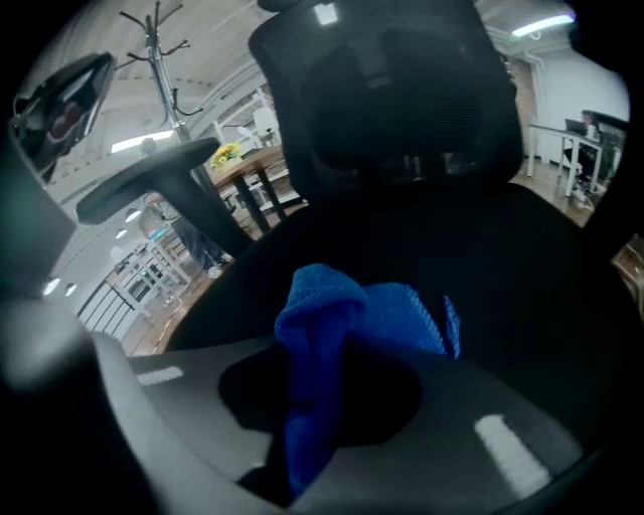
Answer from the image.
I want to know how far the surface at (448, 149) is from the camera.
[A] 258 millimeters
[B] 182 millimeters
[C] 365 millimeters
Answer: [B] 182 millimeters
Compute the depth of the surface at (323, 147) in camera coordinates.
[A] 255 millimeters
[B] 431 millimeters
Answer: [A] 255 millimeters
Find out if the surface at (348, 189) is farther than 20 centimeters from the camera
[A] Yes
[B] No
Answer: [A] Yes
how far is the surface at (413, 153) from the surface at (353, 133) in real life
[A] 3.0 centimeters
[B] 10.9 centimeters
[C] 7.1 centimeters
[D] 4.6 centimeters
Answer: [B] 10.9 centimeters
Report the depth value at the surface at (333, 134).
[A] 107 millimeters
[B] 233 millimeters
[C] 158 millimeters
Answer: [B] 233 millimeters
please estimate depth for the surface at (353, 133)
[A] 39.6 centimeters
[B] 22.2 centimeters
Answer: [B] 22.2 centimeters
